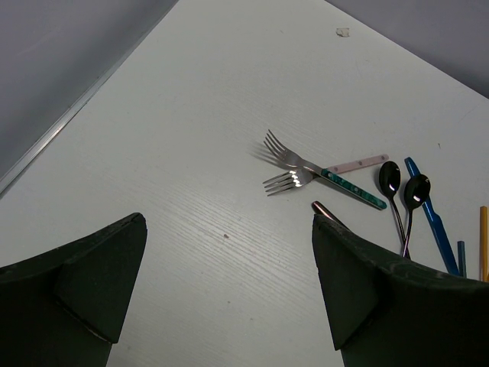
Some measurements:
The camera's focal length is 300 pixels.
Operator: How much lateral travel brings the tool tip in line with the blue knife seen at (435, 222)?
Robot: right 12.1 in
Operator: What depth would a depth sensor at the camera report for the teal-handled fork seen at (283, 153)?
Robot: 17.1 in
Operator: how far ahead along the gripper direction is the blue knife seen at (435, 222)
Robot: 6.6 in
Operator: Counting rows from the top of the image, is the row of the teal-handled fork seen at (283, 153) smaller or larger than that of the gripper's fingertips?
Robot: smaller
